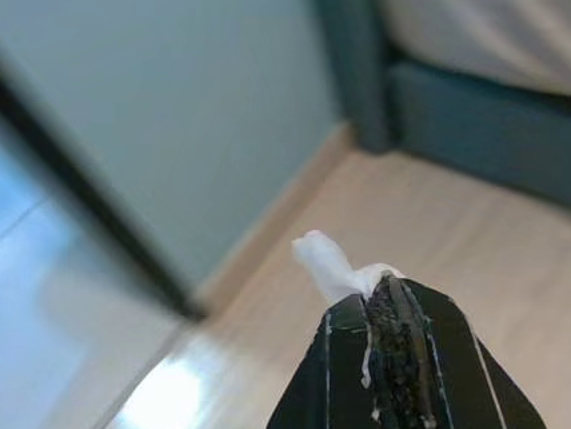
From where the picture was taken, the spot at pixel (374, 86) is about 90 cm away.
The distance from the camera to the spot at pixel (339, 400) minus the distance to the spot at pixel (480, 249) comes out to -79 cm.
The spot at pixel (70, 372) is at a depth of 94 cm.
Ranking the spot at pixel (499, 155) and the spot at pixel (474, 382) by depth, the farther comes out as the spot at pixel (499, 155).
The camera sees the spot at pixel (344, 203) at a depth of 99 cm.
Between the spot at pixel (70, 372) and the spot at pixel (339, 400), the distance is 98 cm.
